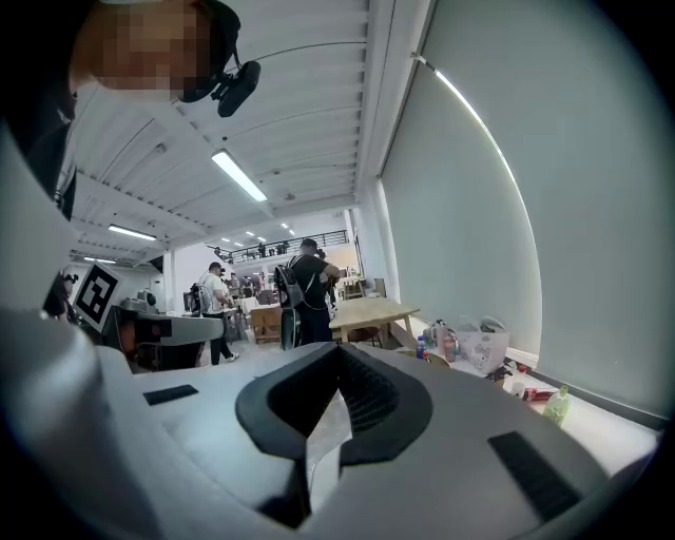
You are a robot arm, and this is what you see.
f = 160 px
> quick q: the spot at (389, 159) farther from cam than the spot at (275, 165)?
no
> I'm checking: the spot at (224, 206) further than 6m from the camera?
no
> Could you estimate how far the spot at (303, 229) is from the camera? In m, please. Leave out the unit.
4.36
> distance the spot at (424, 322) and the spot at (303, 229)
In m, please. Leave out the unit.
3.72
